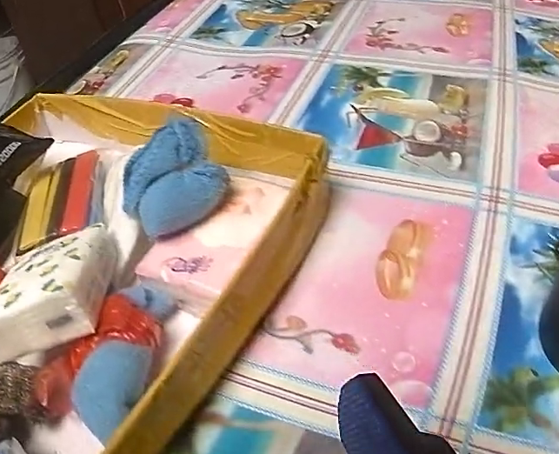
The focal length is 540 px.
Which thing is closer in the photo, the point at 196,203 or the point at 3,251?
the point at 196,203

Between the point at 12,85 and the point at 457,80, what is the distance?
177.9 cm

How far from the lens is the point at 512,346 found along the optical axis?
22.3cm

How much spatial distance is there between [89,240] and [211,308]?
80 mm

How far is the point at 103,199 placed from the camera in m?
0.298

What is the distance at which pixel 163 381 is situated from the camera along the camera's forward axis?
0.183 meters

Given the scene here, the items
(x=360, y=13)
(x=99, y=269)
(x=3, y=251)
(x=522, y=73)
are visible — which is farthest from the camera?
(x=360, y=13)

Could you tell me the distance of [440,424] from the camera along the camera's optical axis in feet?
0.660

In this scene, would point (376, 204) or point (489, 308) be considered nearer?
point (489, 308)

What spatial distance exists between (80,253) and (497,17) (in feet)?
1.437

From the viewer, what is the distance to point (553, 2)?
0.484 m

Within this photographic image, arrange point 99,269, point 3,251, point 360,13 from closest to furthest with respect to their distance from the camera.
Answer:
1. point 99,269
2. point 3,251
3. point 360,13

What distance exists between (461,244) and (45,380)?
21.1 cm

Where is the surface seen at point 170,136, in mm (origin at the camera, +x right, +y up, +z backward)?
(-52, 44, -254)

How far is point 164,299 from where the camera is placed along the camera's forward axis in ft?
0.802

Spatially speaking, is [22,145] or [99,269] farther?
[22,145]

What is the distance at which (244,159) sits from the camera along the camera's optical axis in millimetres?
309

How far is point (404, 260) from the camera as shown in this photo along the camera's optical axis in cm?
26.8

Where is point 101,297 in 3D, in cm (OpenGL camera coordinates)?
(-7.7, -3.1, -22.3)

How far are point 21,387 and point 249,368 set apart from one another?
0.100m

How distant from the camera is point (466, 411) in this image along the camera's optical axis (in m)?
0.204

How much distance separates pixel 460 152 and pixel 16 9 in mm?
1696

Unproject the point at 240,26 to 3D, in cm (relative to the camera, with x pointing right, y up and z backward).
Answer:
(-3.2, 19.6, -50.2)
